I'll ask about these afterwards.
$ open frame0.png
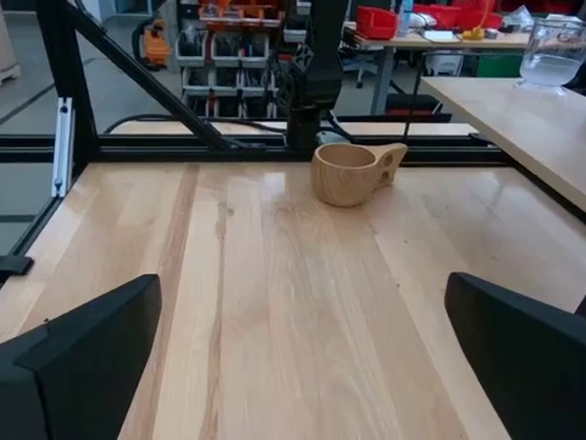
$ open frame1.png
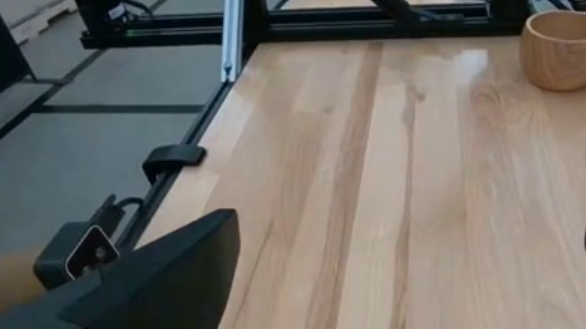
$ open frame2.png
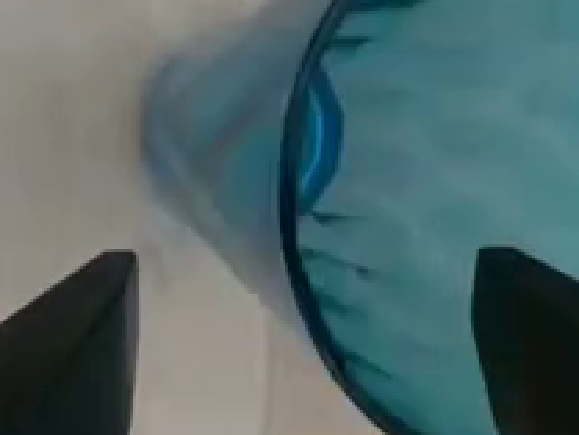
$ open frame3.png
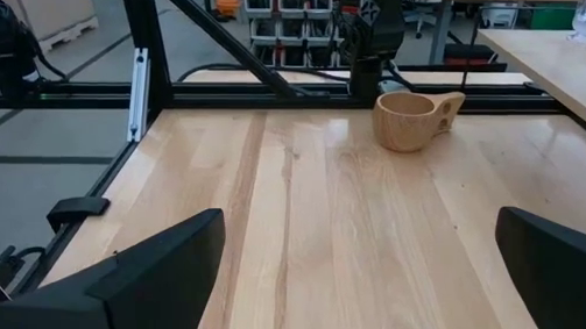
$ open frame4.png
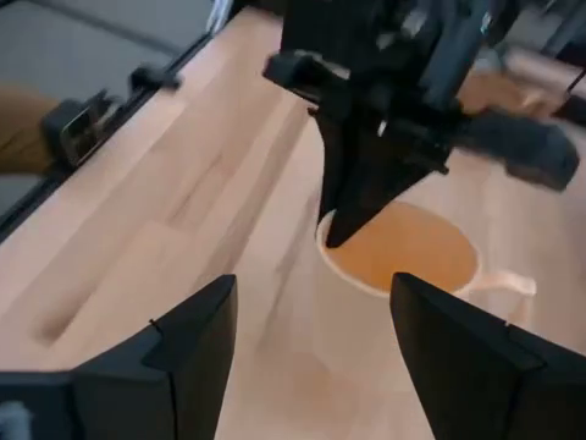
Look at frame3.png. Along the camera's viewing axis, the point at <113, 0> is 5142 millimeters out.
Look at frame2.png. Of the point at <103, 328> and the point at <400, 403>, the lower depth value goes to the point at <103, 328>.
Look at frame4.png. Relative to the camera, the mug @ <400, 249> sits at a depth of 252 millimeters.
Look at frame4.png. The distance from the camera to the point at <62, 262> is 316 millimeters.
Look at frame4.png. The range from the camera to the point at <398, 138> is 197 millimeters.
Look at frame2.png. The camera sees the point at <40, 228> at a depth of 260 millimeters.
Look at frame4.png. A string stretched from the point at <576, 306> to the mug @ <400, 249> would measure 275 millimeters.
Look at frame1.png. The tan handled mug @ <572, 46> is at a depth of 455 millimeters.
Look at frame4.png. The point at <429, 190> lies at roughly 470 millimeters from the camera.
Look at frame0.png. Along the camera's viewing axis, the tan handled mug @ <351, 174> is 526 millimeters out.
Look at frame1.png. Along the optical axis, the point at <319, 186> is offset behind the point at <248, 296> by 80 millimeters.
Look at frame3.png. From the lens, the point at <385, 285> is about 355 millimeters away.
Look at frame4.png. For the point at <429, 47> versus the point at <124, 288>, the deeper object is the point at <124, 288>.
